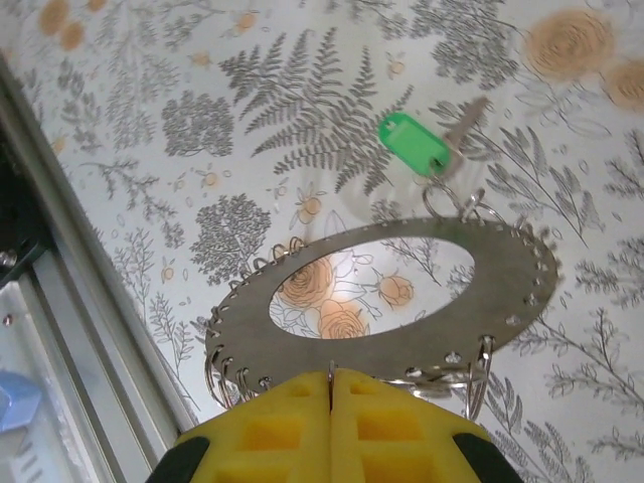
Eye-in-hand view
What would a ruler say the green-tagged key is, lengthwise? Round it.
Answer:
about 5 centimetres
Can I get the width of the green-tagged key? Round it.
Answer:
about 2 centimetres
